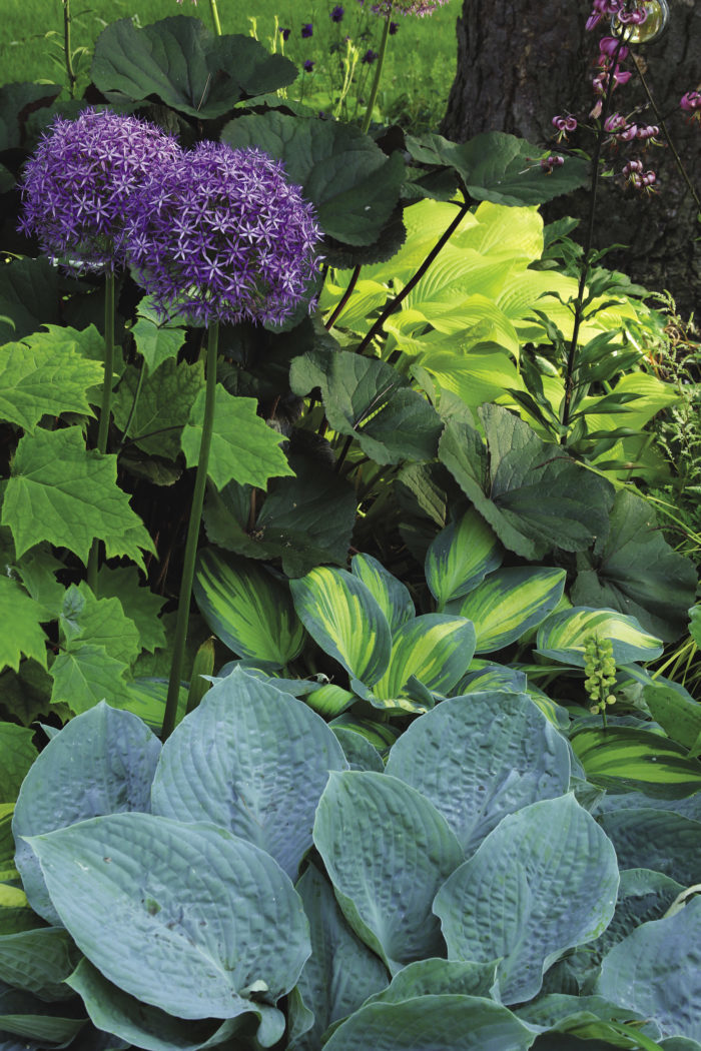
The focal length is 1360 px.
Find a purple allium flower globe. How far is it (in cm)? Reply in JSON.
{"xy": [224, 238], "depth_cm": 102.7}
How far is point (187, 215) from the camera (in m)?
1.02
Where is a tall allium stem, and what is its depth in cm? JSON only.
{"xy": [192, 537], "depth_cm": 113.6}
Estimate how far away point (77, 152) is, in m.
1.12
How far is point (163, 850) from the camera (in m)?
0.94
